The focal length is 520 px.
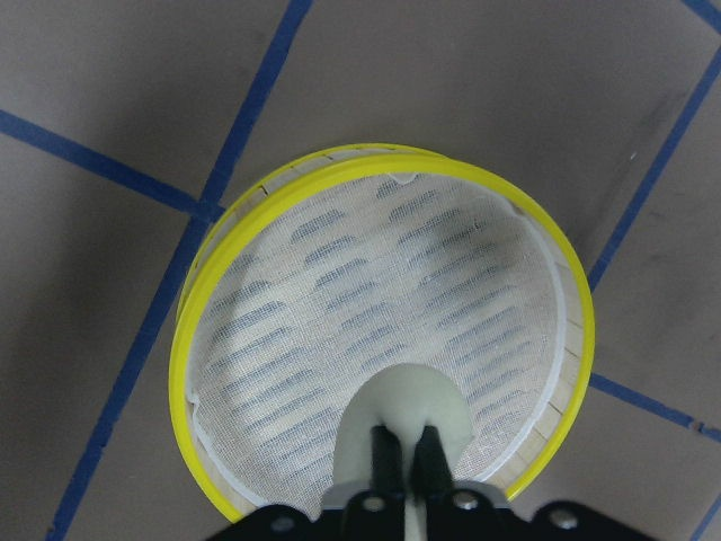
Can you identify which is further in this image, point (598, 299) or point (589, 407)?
point (589, 407)

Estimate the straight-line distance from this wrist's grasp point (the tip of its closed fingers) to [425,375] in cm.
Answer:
2.8

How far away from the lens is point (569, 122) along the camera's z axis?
0.315 metres

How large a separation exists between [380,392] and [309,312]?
0.372 feet

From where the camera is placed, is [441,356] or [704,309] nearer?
[441,356]

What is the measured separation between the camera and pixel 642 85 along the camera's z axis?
321mm

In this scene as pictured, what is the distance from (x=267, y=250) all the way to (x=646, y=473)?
0.360m

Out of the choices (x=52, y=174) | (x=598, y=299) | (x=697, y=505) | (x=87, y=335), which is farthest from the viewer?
(x=697, y=505)

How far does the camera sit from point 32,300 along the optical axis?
0.872 ft

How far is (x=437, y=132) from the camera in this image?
11.66 inches

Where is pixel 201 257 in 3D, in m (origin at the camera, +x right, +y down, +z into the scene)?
(-0.083, -0.006, 0.263)

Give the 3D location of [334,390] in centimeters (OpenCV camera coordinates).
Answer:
(-1.8, 6.8, 29.2)

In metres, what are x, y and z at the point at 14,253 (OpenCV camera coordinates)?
(-0.174, -0.008, 0.258)

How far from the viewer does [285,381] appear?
28.2cm

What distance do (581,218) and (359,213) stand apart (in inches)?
6.24

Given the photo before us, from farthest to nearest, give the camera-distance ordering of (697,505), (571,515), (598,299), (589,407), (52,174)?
(697,505)
(589,407)
(598,299)
(52,174)
(571,515)

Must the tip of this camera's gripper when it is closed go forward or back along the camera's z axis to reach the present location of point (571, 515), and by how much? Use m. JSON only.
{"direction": "back", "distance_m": 0.056}

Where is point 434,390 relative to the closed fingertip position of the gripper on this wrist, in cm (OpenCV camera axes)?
(1.1, -1.9, 1.0)

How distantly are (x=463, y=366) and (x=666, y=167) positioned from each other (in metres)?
0.190

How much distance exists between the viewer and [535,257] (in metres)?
0.289

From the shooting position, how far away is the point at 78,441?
11.47 inches

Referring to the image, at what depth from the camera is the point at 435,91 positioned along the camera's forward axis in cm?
29.0

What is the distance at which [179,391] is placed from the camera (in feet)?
0.770

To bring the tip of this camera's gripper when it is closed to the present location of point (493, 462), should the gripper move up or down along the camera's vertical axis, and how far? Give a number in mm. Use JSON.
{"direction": "down", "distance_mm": 59}

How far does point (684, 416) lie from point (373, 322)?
11.33 inches

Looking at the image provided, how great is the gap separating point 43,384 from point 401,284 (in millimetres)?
200

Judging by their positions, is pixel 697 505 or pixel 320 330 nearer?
pixel 320 330
